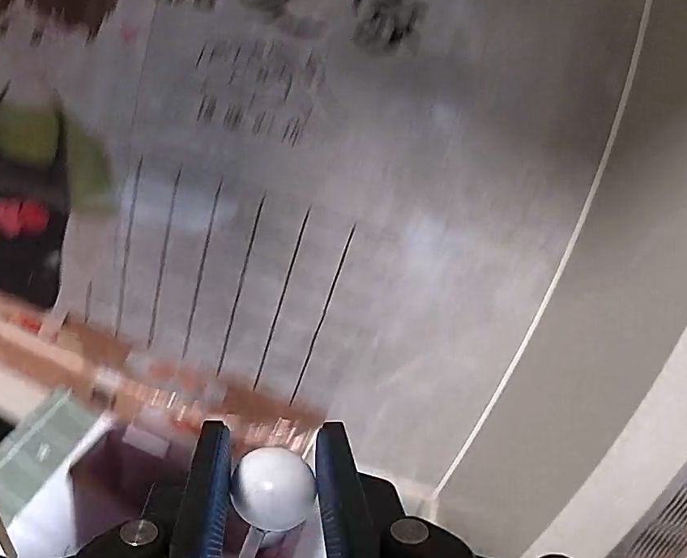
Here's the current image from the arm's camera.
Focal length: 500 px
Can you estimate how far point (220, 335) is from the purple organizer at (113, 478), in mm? roughly 173 millimeters
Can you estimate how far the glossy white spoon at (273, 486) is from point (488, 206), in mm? roughly 341 millimeters
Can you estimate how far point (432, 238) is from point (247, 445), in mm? roughly 297 millimeters
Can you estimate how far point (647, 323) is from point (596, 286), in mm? roughly 86 millimeters
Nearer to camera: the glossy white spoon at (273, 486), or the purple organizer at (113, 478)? the glossy white spoon
